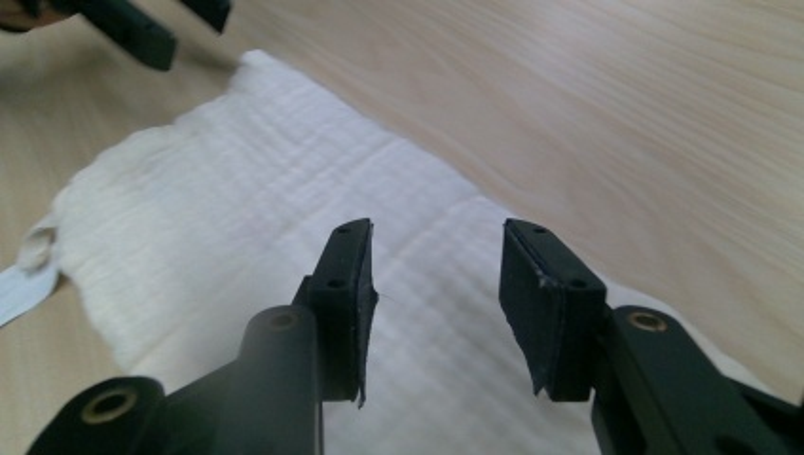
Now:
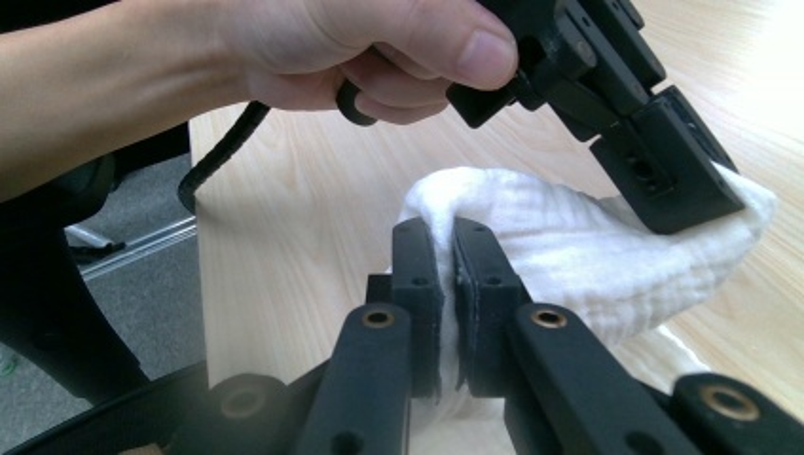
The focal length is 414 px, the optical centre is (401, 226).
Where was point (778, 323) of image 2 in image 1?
[407, 64]
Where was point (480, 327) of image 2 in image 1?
on the gripper
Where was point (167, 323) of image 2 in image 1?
hidden
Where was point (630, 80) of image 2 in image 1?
moved
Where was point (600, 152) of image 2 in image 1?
moved
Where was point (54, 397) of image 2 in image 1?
out of view
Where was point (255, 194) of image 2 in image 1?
out of view
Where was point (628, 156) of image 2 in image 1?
moved
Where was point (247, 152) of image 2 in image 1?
out of view
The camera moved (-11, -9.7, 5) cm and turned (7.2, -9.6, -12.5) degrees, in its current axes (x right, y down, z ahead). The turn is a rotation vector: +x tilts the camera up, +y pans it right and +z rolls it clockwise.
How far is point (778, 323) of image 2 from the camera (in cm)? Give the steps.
In image 1: (407, 64)
Lens distortion: small
Corrected for the turn = (407, 64) rotated by (-7.2, 9.6, 12.5) degrees = (504, 131)
Parallax in x = 504 − 778 = -274 px
Pixels from centre = 504 − 401 = 103 px
Depth = (focal length × move right − pixels from centre × move ahead) ÷ parallax = (414 × (-11) − 103 × 5) ÷ (-274) = (-4554 − 515) ÷ (-274) = -5069 ÷ (-274) = 18.5 cm
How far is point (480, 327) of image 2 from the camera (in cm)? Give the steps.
In image 1: it moves with the camera, so can't triangulate
Depth by eye ≈ 7.5 cm
